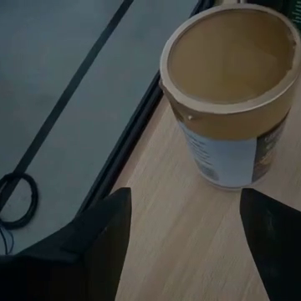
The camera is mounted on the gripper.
Is the fingertip distance to the tan-lidded jar at column 232, row 92 shorter than 100 mm? Return JSON.

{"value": true}

